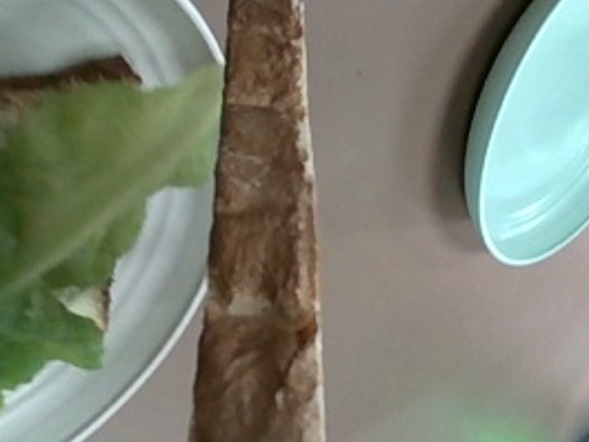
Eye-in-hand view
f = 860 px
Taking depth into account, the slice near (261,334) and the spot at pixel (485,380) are 53.4 cm apart.
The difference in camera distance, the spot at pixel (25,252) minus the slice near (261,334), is 11.9 cm.
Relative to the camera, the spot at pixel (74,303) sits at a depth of 27.8 cm.
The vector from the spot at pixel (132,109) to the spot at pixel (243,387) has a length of 15.9 cm.
